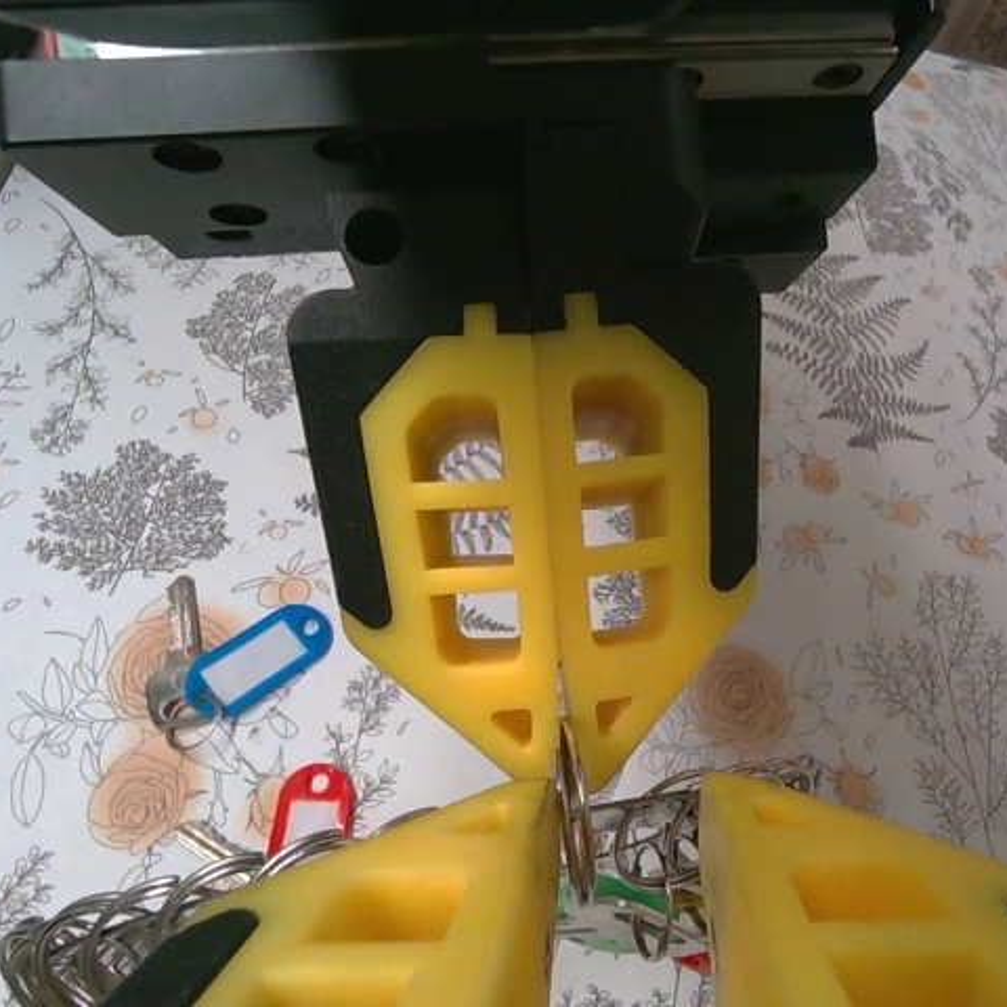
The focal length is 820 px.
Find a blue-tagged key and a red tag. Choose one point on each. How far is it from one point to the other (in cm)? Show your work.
Blue-tagged key: at (271, 651), depth: about 27.2 cm
Red tag: at (313, 806), depth: about 25.3 cm
Gap in the image plane: about 5.0 cm
Depth gap = 27.2 - 25.3 = 1.9 cm
Straight-line distance = sqrt(gap in the image plane^2 + depth gap^2) = sqrt(5.0^2 + 1.9^2) = 5.3 cm
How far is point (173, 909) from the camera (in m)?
0.221
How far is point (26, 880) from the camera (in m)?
0.227
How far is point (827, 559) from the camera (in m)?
0.351
